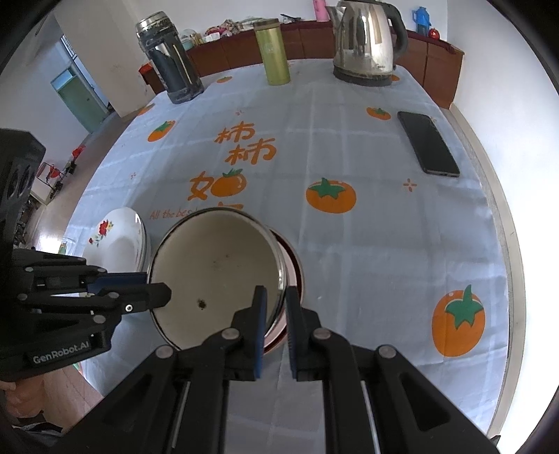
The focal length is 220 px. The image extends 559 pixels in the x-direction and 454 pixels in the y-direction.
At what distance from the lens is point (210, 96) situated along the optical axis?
487 mm

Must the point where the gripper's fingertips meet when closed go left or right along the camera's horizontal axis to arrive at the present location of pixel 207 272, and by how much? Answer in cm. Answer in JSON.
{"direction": "left", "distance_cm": 5.9}

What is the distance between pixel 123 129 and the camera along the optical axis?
8.904 ft

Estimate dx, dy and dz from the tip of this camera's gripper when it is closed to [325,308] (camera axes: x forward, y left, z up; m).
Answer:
(0.077, -0.052, -0.035)

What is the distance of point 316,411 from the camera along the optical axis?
6.31 inches

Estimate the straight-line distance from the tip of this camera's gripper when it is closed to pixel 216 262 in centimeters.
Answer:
7.2

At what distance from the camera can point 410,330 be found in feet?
0.572

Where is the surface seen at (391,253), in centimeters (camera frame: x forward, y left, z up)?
(21.5, -13.3, -1.6)

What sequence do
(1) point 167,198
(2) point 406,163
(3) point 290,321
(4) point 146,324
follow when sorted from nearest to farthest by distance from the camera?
(3) point 290,321
(4) point 146,324
(2) point 406,163
(1) point 167,198

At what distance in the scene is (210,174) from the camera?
0.328 m

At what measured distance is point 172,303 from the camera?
0.153 meters

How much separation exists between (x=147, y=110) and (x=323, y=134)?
2.337ft

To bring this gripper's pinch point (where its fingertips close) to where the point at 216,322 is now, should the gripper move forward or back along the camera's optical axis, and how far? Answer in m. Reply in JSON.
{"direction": "forward", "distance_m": 0.029}

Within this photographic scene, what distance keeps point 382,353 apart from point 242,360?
53 mm

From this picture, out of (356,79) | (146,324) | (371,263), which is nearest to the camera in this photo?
(371,263)

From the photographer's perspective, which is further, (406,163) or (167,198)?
(167,198)

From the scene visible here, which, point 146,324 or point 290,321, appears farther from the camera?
point 146,324

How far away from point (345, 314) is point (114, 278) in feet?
0.683

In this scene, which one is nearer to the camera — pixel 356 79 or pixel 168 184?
pixel 168 184

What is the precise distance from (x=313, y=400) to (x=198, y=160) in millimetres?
397

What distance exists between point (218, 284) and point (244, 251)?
1.51 inches

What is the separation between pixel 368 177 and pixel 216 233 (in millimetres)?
216

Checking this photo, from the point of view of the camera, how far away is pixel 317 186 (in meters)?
0.273

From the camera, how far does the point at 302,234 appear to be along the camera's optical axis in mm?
247

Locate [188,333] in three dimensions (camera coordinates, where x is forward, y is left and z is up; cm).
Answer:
(14.0, 6.4, -7.1)

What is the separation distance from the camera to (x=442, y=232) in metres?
0.208

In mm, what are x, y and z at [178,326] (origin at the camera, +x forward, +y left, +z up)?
(140, 72, -66)
